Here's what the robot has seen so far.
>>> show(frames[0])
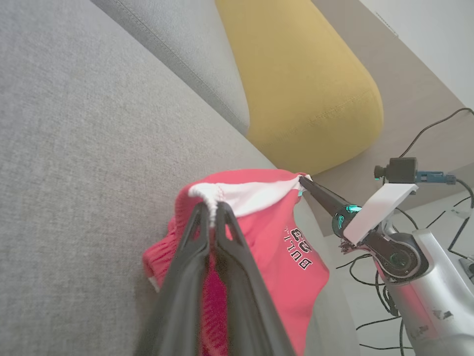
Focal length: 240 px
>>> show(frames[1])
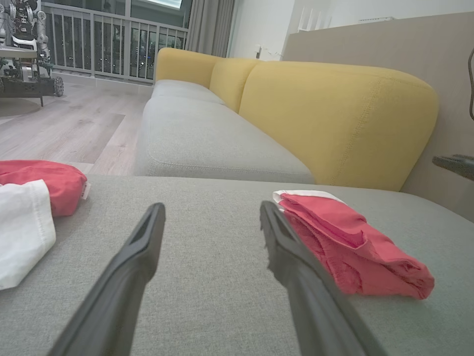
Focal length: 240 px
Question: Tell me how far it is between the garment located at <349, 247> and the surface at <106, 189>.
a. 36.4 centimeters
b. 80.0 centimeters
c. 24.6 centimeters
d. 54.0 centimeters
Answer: a

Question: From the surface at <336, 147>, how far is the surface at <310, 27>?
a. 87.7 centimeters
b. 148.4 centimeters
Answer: b

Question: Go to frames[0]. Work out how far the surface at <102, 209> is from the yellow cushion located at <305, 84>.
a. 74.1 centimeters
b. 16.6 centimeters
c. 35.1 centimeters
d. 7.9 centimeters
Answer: a

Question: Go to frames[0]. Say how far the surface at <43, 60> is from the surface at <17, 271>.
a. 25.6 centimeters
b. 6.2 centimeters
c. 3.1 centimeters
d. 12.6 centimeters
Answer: d

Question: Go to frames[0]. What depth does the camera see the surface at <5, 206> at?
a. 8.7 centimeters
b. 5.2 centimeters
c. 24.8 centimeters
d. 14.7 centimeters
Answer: a

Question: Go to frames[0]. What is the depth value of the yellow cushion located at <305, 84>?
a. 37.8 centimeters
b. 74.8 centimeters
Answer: b

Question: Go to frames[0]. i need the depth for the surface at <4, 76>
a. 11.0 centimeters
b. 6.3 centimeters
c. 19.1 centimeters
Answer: a

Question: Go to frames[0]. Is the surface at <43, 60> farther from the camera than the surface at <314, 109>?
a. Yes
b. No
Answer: b

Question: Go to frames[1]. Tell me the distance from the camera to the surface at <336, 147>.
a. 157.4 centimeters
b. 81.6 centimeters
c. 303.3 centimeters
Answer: b

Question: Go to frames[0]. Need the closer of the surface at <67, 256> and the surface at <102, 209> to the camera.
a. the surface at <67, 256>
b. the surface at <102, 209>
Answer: a

